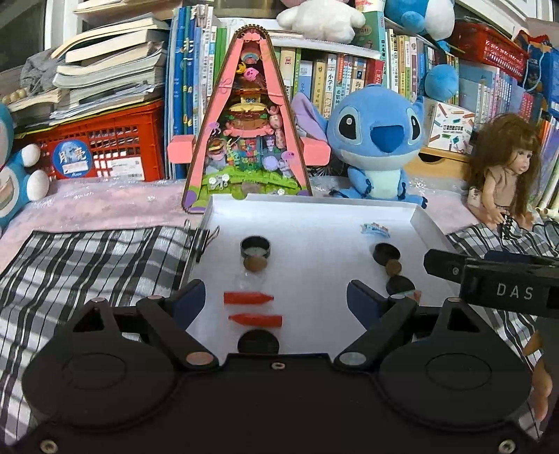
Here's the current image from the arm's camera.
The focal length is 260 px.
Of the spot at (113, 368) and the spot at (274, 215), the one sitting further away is the spot at (274, 215).
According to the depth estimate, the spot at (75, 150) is 358 mm from the camera.
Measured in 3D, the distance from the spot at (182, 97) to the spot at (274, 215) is 240 mm.
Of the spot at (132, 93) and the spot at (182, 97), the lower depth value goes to the spot at (132, 93).
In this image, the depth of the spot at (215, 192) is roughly 351 mm.
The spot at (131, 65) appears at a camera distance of 287 mm.
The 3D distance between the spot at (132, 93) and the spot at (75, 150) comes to 174 mm.
